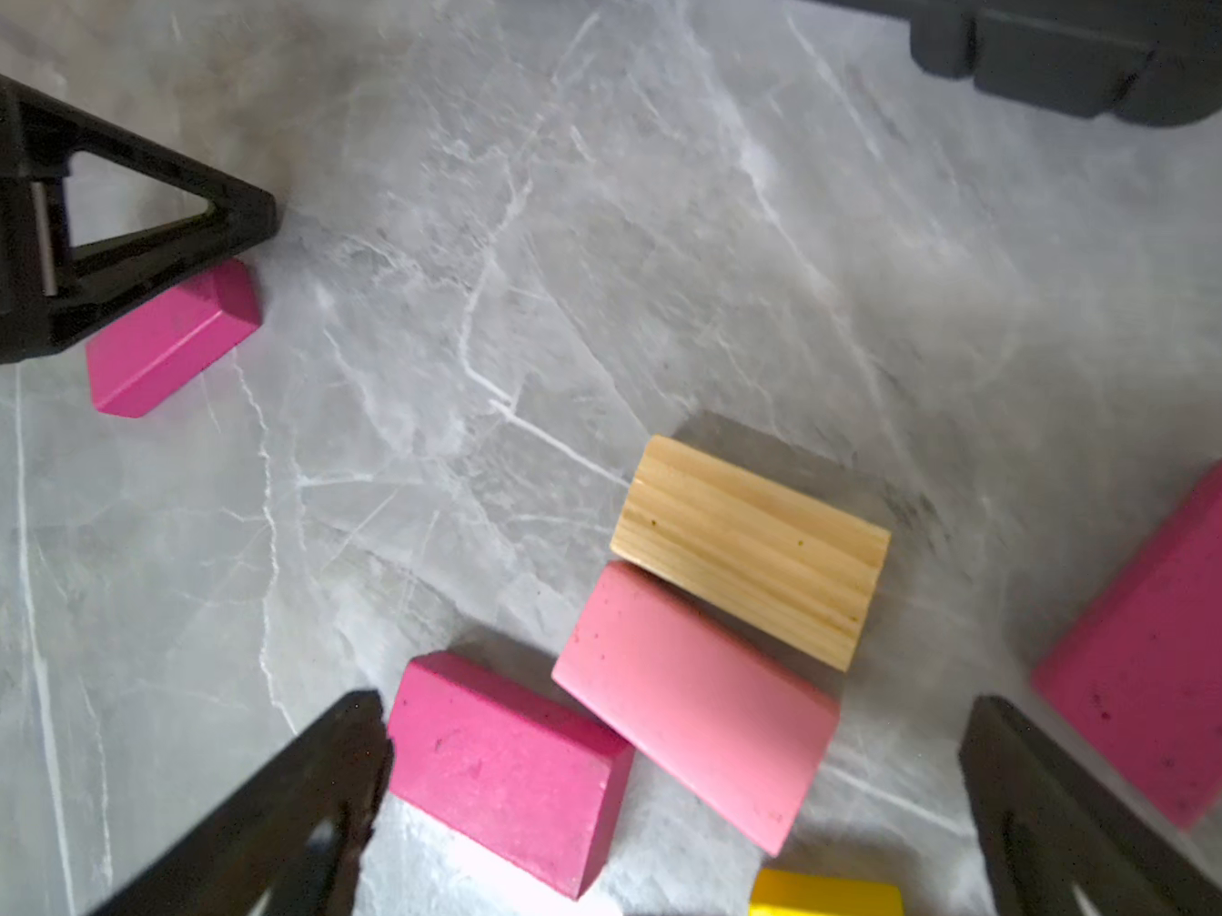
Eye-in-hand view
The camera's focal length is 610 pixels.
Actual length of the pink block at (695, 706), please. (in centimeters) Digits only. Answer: 6.1
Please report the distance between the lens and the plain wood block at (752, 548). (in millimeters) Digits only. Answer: 141
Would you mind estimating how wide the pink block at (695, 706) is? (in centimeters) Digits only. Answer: 3.2
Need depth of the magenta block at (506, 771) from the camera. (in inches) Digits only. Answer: 5.8
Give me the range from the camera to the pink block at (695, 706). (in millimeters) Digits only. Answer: 138
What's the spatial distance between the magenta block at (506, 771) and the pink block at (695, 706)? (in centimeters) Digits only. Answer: 5.0
